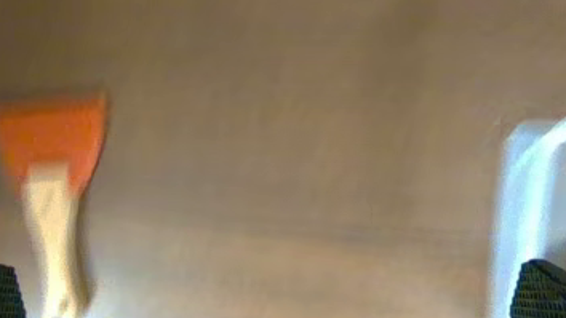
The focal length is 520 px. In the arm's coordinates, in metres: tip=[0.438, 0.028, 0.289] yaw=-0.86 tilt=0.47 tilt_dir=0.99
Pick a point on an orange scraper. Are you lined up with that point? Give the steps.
Orange scraper: pixel (51, 178)
Going straight down, the gripper lands at: (324, 148)
Offset right in the picture ≈ -0.219 m
Offset up in the picture ≈ -0.031 m
Picture right, in the arm's axes = (cos(yaw), sin(yaw)) = (cos(-0.86), sin(-0.86)) = (0.652, -0.758)
Picture up, in the arm's axes = (-sin(yaw), cos(yaw)) = (0.758, 0.652)
Move = offset right × picture right + offset up × picture up = -0.219 × (0.652, -0.758) + (-0.031) × (0.758, 0.652) = (-0.166, 0.146) m
Goal = tip + move = (0.438, 0.028) + (-0.166, 0.146) = (0.272, 0.174) m
Distance to move = √((-0.166)² + 0.146²) = 0.221 m
Lined up (within 0.02 m)? 0.221 ≥ 0.02, so no
